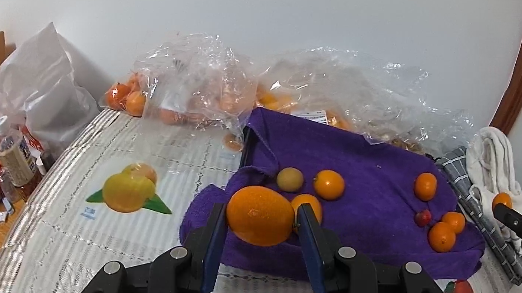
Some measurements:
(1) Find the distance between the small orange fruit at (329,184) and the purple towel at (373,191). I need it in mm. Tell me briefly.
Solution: Straight line: 92 mm.
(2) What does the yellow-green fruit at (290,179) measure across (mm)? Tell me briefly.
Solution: Approximately 29 mm.
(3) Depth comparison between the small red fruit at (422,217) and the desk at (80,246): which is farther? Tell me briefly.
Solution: The small red fruit, by depth.
